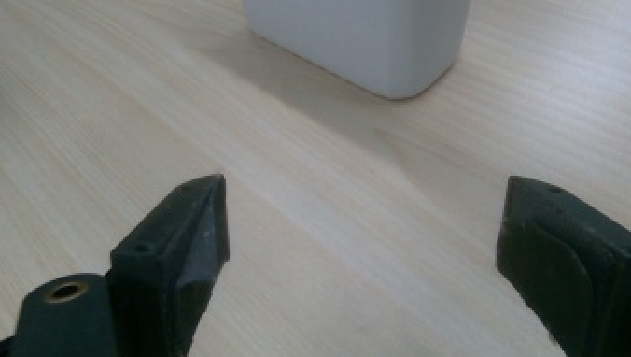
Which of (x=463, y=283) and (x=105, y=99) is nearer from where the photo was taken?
(x=463, y=283)

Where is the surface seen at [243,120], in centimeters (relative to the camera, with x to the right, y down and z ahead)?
(-4.1, -3.3, 23.5)

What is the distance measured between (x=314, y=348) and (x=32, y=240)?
150 mm

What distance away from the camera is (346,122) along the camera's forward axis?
0.737 ft

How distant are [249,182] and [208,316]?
0.068m

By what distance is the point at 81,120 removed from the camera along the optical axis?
0.824 ft

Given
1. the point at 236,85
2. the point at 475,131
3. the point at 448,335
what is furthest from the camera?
the point at 236,85

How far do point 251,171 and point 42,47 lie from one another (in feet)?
0.705

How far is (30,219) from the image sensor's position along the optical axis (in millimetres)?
210

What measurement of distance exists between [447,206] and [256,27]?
17.3 centimetres

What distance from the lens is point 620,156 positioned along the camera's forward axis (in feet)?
0.628

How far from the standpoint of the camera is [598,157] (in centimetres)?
19.2

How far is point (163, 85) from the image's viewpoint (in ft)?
0.861

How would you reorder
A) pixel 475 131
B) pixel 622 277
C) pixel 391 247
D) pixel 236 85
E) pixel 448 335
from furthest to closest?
1. pixel 236 85
2. pixel 475 131
3. pixel 391 247
4. pixel 448 335
5. pixel 622 277

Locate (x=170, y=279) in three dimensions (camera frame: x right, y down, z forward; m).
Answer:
(-0.024, 0.017, 0.068)

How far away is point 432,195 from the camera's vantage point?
19.1 cm

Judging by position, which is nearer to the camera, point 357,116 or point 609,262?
point 609,262

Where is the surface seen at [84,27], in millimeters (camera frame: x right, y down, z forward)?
(-178, -117, 315)

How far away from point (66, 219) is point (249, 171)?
95 mm

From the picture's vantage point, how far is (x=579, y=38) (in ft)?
0.804

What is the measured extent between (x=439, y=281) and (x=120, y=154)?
18.2 cm

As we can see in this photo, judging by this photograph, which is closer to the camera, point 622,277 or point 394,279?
point 622,277

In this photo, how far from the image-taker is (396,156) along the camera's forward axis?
20.7 centimetres
